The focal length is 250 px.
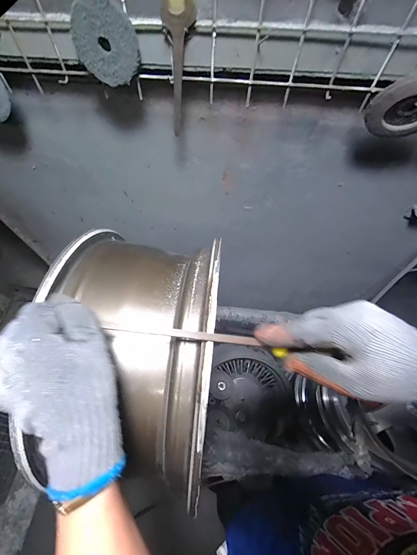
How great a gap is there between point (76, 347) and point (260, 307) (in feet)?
2.762

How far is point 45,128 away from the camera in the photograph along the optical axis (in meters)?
0.508

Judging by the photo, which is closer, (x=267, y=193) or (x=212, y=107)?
(x=212, y=107)

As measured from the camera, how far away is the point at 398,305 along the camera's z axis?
3.446 ft

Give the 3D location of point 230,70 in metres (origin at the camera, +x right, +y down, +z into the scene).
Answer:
(0.028, -0.288, 0.372)

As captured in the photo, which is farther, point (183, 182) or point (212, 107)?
point (183, 182)

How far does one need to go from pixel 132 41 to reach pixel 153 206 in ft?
1.135

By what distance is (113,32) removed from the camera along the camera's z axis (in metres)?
0.332

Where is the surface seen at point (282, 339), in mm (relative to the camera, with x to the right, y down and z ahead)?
(68, 60, 231)

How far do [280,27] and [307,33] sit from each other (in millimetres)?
33

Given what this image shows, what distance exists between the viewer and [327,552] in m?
0.241

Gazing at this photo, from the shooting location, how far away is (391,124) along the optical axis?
394mm

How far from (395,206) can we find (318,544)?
2.041 feet

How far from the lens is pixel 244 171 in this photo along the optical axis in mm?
555

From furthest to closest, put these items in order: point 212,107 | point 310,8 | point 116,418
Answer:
point 212,107 → point 310,8 → point 116,418

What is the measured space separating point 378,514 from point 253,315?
426 millimetres

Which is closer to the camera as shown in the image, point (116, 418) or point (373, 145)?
point (116, 418)

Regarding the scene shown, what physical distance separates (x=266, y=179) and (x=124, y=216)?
38.9 centimetres

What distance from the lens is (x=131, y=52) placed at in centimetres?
34.8

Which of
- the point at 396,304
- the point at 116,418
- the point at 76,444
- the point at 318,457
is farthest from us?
the point at 396,304

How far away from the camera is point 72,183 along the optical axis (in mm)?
622

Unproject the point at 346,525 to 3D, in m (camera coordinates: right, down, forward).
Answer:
(0.147, 0.268, 0.253)

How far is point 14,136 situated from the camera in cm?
52.2
